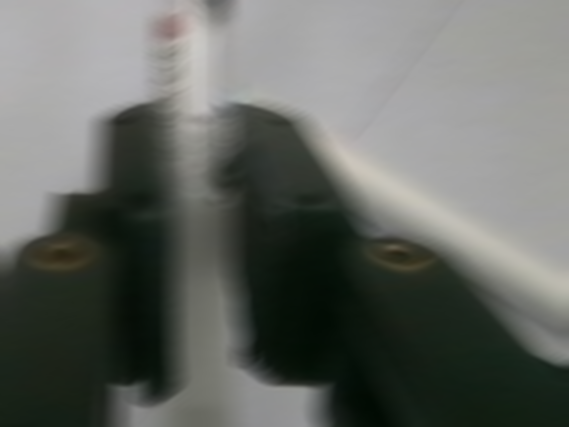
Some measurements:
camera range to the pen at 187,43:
9 centimeters.
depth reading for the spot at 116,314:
7 centimeters.
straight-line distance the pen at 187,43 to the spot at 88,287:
4 centimeters.
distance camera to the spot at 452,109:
21 centimeters.
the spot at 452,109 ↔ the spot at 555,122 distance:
3 centimeters.
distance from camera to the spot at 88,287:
7 centimeters.
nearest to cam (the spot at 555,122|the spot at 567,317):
The spot at 567,317.
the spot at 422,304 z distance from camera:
7 centimeters.
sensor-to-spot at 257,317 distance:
8 centimeters.
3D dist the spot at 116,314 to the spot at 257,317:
2 centimeters.
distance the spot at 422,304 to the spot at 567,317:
13 centimeters.
